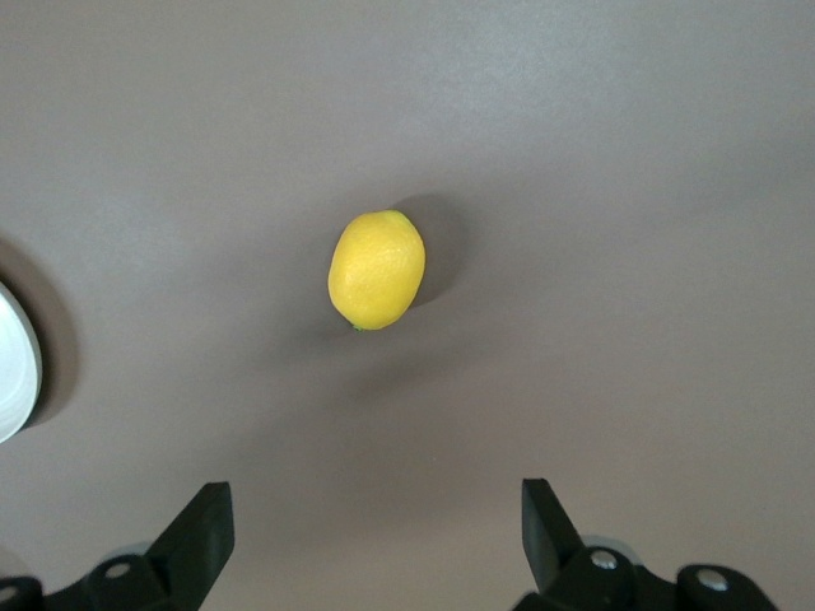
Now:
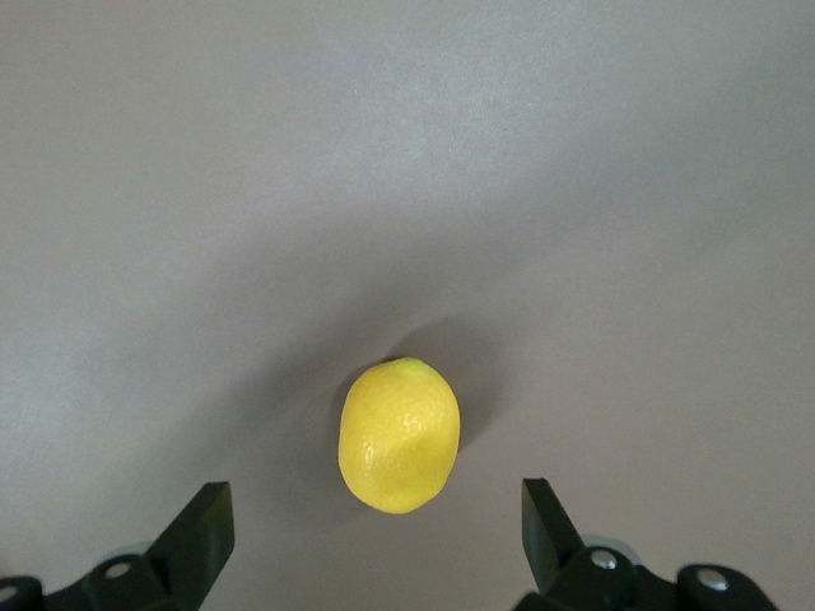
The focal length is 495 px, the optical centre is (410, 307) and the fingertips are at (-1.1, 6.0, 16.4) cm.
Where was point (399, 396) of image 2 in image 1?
[379, 233]
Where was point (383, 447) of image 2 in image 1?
[361, 268]
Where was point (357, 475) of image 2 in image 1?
[338, 286]
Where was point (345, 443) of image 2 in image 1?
[335, 261]
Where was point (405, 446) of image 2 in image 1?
[376, 269]
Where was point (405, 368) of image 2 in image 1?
[390, 216]
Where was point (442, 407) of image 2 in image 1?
[411, 248]
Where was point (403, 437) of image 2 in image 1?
[376, 263]
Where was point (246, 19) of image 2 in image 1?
out of view
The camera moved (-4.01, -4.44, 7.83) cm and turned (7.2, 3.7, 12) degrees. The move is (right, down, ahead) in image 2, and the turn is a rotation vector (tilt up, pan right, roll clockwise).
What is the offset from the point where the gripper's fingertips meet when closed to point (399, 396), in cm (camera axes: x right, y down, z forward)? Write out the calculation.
Same point in image 1: (379, 233)
Lens distortion: small
Without the rotation = (379, 233) rotated by (-7.2, -3.7, -12) degrees = (339, 306)
Disparity in y = 306 - 396 = -90 px
Pixels from centre = 306 - 307 = -1 px
Depth = (focal length × move down - pixels from centre × move ahead) / disparity = (495 × (-4.44) - (-1) × 7.83) / (-90) = (-2197.8 - (-7.83)) / (-90) = -2189.97 / (-90) = 24.3 cm
Right of the camera = (x - centre x) × depth / focal length = (399 - 410) × 24.3 / 495 = -0.5 cm
Down from the camera = (y - centre y) × depth / focal length = (396 - 307) × 24.3 / 495 = 4.4 cm
From the fingertips = (right, down, depth) - fingertips = (-0.5, 4.4, 24.3) - (-1.1, 6.0, 16.4) = (0.6, -1.6, 7.9) cm
Between the fingers? no
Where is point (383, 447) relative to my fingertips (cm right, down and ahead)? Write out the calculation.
Same point in image 1: (361, 268)
Lens distortion: small
Without the rotation = (361, 268) rotated by (-7.2, -3.7, -12) degrees = (328, 344)
Disparity in y = 344 - 447 = -103 px
Pixels from centre = 344 - 307 = 37 px
Depth = (focal length × move down - pixels from centre × move ahead) / disparity = (495 × (-4.44) - 37 × 7.83) / (-103) = (-2197.8 - 289.71) / (-103) = -2487.51 / (-103) = 24.2 cm
Right of the camera = (x - centre x) × depth / focal length = (383 - 410) × 24.2 / 495 = -1.3 cm
Down from the camera = (y - centre y) × depth / focal length = (447 - 307) × 24.2 / 495 = 6.8 cm
From the fingertips = (right, down, depth) - fingertips = (-1.3, 6.8, 24.2) - (-1.1, 6.0, 16.4) = (-0.2, 0.8, 7.8) cm
Between the fingers? no
